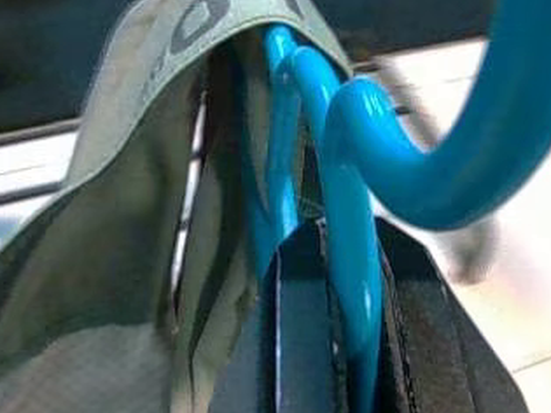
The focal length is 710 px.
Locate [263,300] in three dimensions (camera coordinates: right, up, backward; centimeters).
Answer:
(-0.1, -1.0, -7.9)

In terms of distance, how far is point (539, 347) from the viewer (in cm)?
86.1

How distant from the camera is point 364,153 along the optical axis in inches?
2.71

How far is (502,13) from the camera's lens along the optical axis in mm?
59

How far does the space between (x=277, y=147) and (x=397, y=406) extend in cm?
6.4

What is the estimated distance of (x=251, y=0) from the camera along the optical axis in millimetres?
138

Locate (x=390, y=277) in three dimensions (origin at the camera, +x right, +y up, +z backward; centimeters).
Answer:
(1.3, -0.8, -8.1)

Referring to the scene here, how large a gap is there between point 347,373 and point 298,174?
2.24 inches

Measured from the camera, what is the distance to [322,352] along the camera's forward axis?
0.242 ft

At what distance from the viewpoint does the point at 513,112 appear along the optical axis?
5.8 centimetres

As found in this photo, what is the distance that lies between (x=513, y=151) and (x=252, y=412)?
3.5 cm

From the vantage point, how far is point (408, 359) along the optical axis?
7.3 cm

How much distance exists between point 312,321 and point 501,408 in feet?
0.067

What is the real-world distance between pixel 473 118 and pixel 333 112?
0.020 metres

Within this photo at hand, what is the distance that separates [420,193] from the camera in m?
0.063

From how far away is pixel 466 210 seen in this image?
62 mm

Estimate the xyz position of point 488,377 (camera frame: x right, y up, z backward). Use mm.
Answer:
(21, -17, -72)
